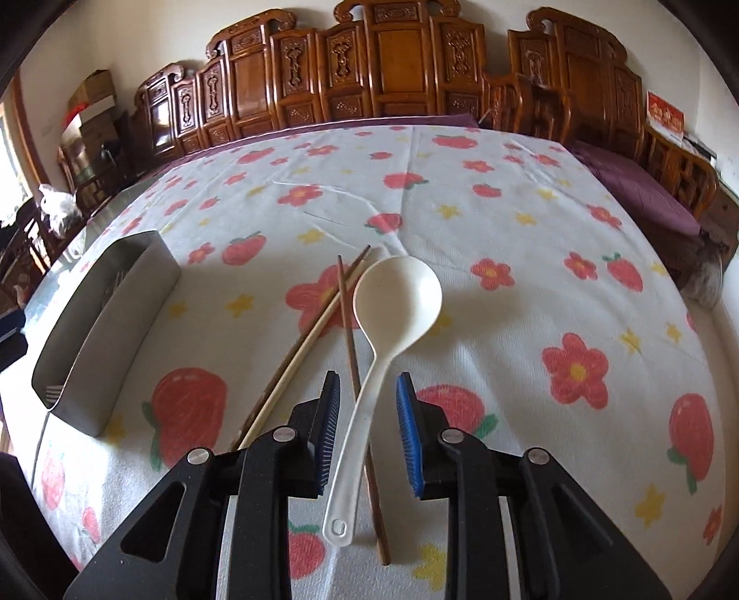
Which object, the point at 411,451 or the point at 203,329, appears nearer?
the point at 411,451

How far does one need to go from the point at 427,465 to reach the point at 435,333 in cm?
11.5

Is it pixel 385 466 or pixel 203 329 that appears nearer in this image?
pixel 385 466

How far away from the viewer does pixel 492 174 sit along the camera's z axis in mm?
316

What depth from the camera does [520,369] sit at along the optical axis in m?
0.15

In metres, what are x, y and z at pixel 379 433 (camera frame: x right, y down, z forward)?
(0.006, 0.064, 0.141)

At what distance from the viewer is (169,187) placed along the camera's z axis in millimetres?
490

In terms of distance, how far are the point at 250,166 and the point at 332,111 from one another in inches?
32.59

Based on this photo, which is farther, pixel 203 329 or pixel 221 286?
pixel 221 286

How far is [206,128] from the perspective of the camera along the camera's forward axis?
1.10 m

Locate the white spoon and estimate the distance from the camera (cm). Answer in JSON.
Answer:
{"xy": [397, 296], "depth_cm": 17.8}

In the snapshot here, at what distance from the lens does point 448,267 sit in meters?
0.21

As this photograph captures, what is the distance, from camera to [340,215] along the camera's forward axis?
277 mm

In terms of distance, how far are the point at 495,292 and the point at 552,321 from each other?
0.05m

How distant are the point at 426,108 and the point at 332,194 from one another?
956 mm

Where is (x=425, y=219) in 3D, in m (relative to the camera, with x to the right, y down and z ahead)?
(0.054, -0.087, 0.257)

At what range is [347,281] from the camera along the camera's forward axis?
213 mm

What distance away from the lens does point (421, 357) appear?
16.7 cm
